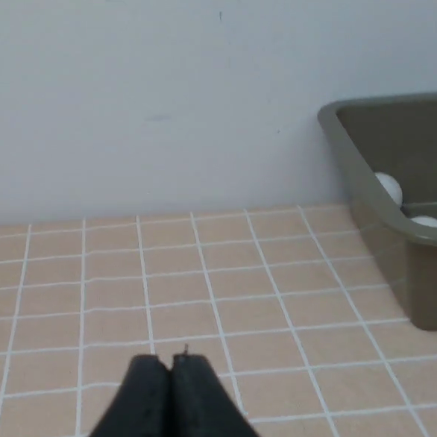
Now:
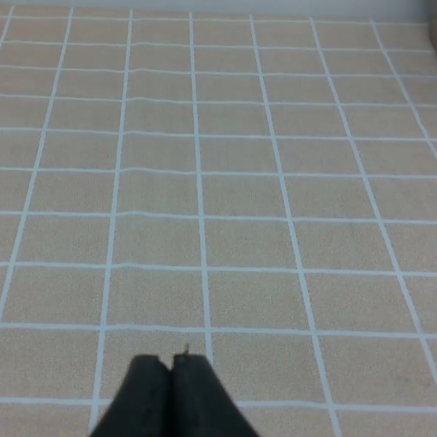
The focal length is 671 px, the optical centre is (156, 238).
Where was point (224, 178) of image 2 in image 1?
hidden
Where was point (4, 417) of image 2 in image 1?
out of view
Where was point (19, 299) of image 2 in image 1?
out of view
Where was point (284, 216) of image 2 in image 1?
hidden
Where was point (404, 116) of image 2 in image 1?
[339, 301]
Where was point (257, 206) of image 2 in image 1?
hidden
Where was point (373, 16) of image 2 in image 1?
[301, 202]
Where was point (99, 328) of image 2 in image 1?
out of view
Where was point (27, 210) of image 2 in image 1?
out of view
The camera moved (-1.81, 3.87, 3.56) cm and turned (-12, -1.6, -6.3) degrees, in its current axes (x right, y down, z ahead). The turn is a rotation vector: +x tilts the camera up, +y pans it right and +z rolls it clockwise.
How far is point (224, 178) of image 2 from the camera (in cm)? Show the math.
Match in image 1: hidden, so can't triangulate
Depth by eye ≈ 39.0 cm
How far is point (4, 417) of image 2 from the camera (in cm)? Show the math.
Match in image 1: out of view, so can't triangulate
Depth by eye ≈ 27.0 cm
